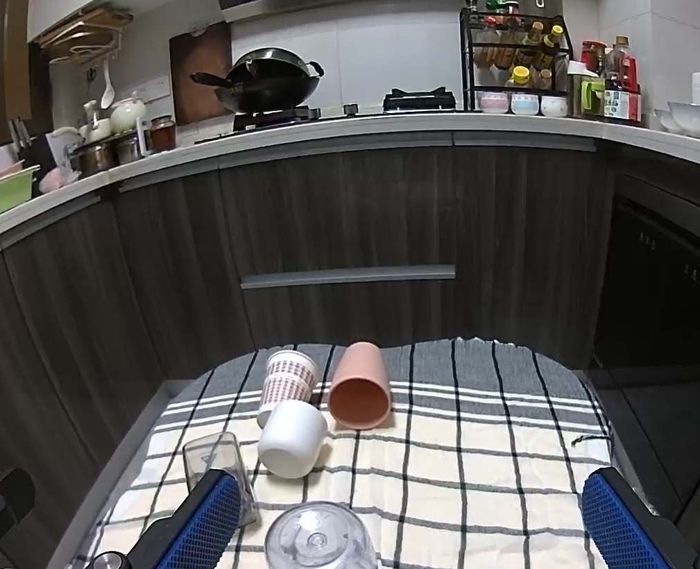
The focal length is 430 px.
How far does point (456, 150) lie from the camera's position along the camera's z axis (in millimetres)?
990

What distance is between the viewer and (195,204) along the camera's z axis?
1138 millimetres

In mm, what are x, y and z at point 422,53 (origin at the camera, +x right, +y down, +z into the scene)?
(235, -867, 1408)

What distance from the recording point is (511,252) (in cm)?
106.7

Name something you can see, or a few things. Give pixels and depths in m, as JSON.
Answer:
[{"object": "dishwasher", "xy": [676, 306], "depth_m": 0.637}]

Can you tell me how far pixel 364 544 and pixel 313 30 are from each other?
1.662 m

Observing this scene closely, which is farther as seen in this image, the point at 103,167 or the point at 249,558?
the point at 103,167

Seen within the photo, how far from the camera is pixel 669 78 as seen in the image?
0.830 metres

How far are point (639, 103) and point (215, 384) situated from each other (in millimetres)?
1176

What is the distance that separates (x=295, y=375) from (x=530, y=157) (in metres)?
0.796

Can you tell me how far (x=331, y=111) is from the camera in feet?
3.736

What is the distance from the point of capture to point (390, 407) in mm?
486

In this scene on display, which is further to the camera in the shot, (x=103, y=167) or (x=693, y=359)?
(x=103, y=167)

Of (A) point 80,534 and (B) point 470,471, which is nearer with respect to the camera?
(B) point 470,471

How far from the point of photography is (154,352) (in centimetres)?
136.9

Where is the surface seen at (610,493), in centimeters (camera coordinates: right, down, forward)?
(6.1, 4.8, 7.8)

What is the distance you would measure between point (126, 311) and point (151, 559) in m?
1.338

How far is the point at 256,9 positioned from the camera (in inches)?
53.83
